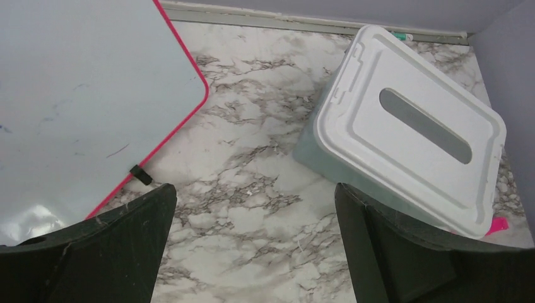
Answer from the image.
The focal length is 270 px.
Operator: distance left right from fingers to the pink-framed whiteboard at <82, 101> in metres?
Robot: 0.193 left
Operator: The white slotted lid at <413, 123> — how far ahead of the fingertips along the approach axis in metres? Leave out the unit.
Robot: 0.188
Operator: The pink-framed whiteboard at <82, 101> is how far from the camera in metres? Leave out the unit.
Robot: 0.290
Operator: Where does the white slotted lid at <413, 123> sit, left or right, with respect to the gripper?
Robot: right
